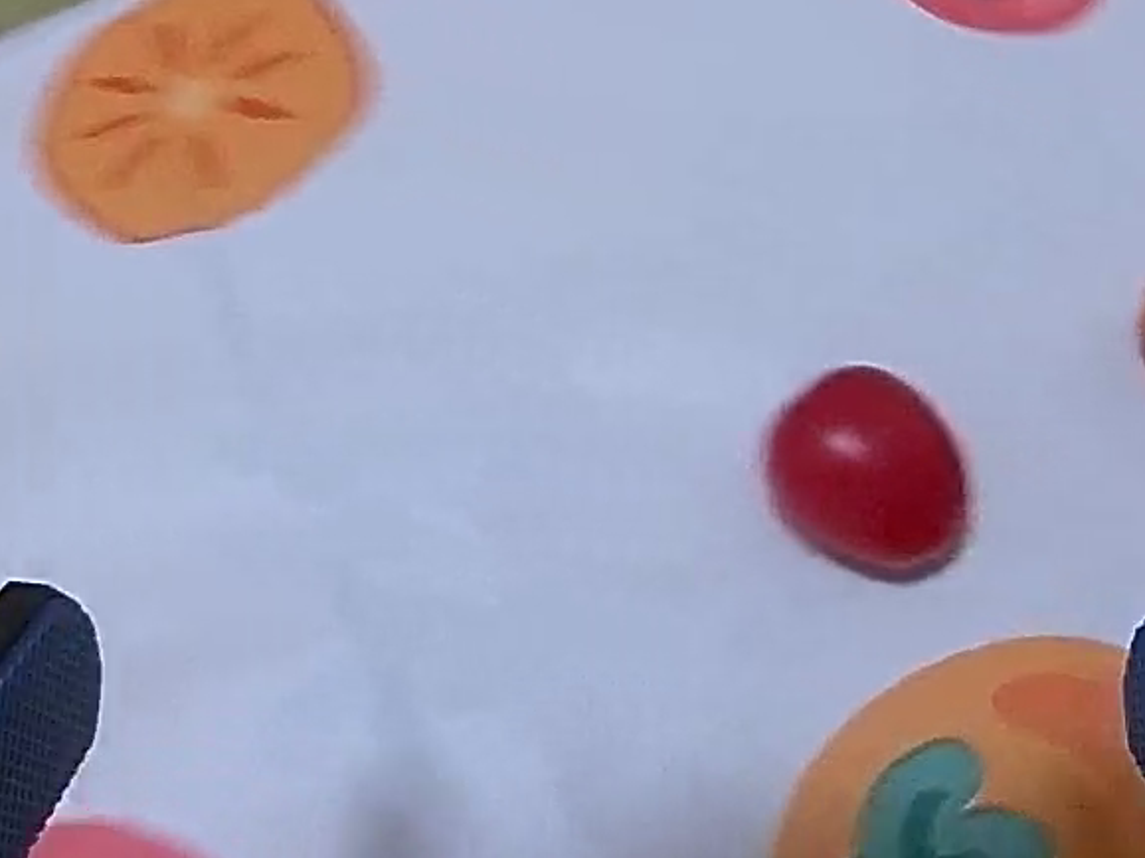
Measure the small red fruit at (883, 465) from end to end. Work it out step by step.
True size ≈ 3.1 cm
Edge pixels: (804, 545), (939, 411)
Apparent size = √((939 - 804)² + (545 - 411)²) = 190 px
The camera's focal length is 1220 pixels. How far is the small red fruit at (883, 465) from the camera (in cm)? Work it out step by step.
Distance from the camera = focal length × true size / apparent size = 1220 × 3.1 / 190 = 19.9 cm
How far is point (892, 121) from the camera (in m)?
0.26
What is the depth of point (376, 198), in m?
0.25
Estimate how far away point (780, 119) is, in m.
0.26
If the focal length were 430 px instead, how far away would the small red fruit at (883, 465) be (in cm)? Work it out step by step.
Distance from the camera = focal length × true size / apparent size = 430 × 3.1 / 190 = 7.0 cm
